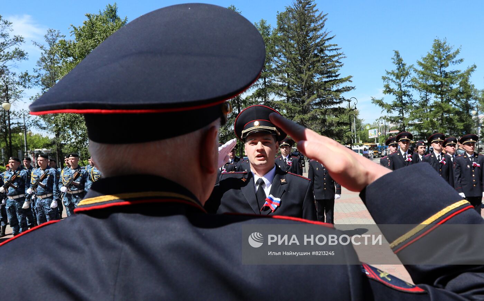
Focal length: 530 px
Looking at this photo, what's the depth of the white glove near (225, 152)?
224.8 centimeters.
